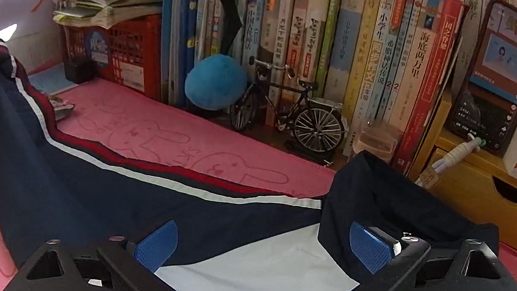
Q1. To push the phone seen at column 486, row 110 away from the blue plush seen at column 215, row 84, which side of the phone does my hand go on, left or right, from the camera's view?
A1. left

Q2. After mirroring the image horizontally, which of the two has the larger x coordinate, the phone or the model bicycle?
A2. the model bicycle

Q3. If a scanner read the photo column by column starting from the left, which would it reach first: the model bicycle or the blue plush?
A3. the blue plush

